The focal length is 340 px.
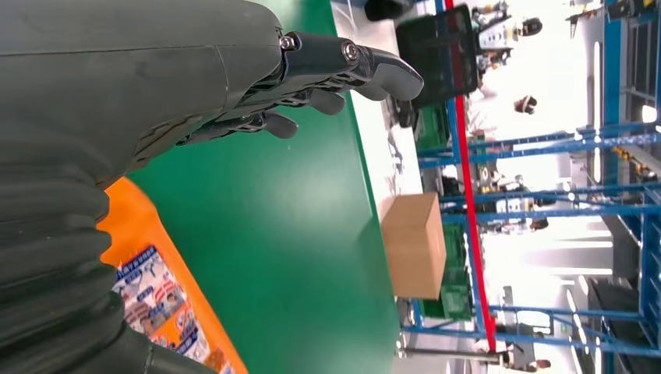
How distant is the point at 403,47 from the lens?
74.93 inches
